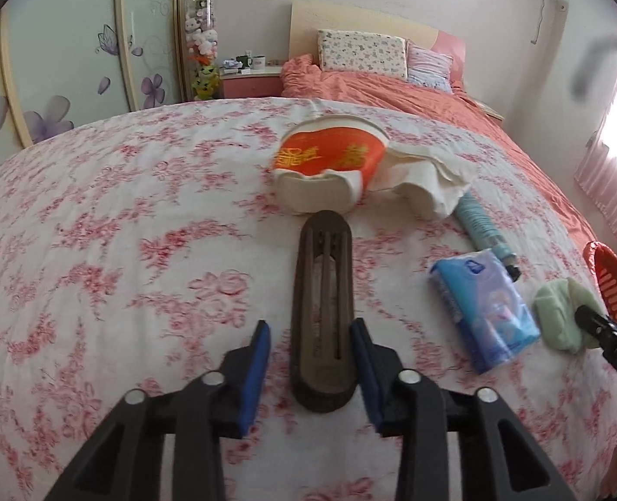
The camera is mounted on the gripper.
Q1. Who is nearer to the camera, point <464, 358> or point <389, 77>?
A1. point <464, 358>

Q2. What's the camera's distance to point <376, 56> in mm? Digits only.
A2. 1518

Q3. Can you tell me which is farther away, point <264, 492> or point <113, 237>?
A3. point <113, 237>

Q4. How far is point <311, 221> from me, looking through this camera in mm? Digits only.
A4. 160

